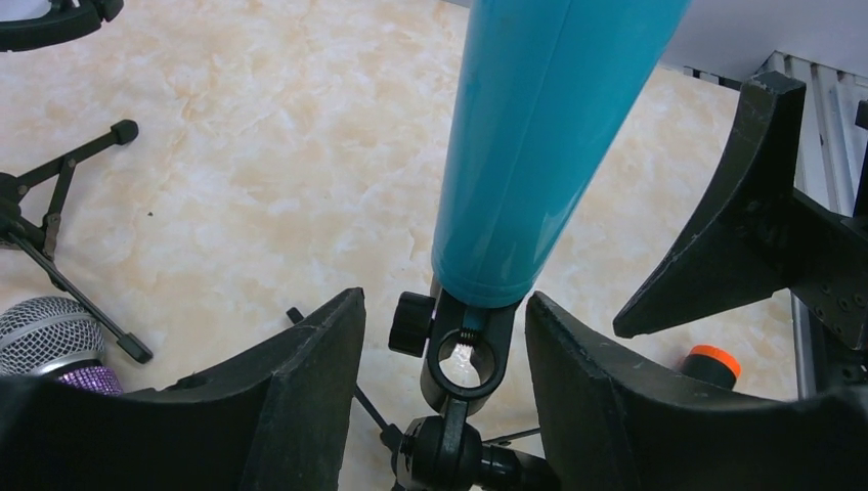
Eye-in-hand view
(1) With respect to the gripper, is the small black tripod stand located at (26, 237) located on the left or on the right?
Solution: Left.
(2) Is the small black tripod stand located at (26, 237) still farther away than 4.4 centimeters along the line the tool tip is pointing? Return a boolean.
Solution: True
